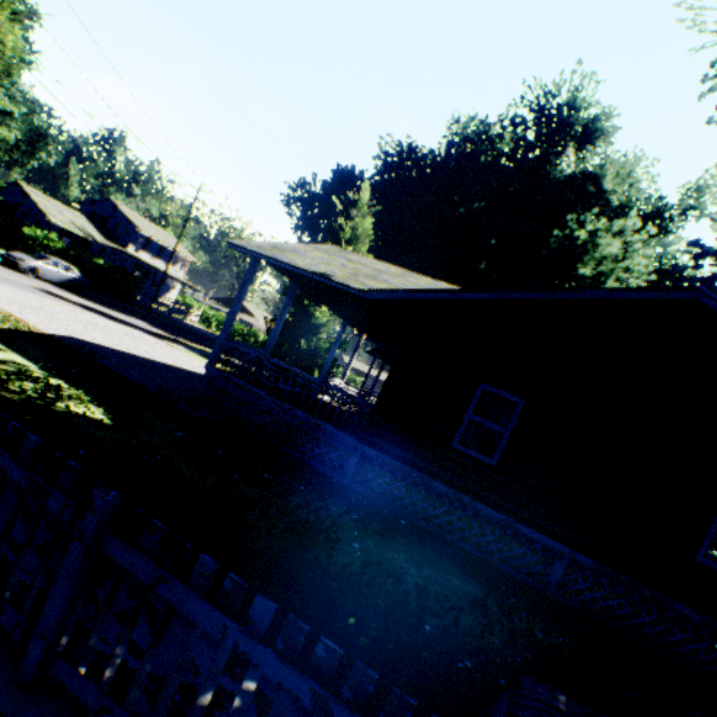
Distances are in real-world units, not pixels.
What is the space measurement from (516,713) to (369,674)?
3731 millimetres

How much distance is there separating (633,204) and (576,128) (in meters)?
10.2

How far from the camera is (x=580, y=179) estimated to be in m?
49.4

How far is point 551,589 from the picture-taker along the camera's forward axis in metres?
9.55

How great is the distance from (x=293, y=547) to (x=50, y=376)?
21.4 ft

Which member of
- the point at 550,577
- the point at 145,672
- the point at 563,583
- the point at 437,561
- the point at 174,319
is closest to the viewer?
the point at 145,672

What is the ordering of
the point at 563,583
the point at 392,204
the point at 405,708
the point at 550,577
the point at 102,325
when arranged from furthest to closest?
1. the point at 392,204
2. the point at 102,325
3. the point at 563,583
4. the point at 550,577
5. the point at 405,708

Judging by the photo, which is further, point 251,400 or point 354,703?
point 251,400

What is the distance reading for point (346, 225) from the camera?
3012cm

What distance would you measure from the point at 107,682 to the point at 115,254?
58.6m

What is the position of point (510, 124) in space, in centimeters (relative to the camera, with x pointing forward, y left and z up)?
(5457, -1656, 2544)

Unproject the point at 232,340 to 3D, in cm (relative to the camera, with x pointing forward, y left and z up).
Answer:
(1304, 357, 48)

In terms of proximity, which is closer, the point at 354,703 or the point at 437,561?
the point at 354,703

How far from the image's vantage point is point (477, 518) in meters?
10.3

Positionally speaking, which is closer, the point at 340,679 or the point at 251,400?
the point at 340,679

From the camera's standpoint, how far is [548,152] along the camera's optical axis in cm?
5023

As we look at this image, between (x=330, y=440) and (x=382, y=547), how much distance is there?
4113 millimetres

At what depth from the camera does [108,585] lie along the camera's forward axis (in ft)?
8.34

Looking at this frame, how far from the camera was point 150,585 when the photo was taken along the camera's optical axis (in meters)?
2.41

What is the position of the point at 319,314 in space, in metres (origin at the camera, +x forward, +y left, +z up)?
(28.53, 2.41, 2.61)

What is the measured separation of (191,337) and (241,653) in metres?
37.8

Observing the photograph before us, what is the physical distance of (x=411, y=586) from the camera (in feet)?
22.2

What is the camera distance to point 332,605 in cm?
548
